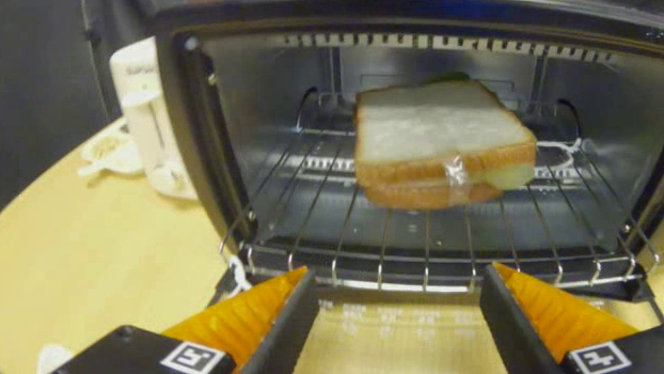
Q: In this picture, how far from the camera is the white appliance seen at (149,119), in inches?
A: 10.5
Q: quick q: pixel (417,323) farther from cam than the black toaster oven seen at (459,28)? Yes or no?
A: yes
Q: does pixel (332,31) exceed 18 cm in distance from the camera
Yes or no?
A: no
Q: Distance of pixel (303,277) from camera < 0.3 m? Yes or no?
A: yes
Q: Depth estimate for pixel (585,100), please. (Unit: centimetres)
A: 22.5
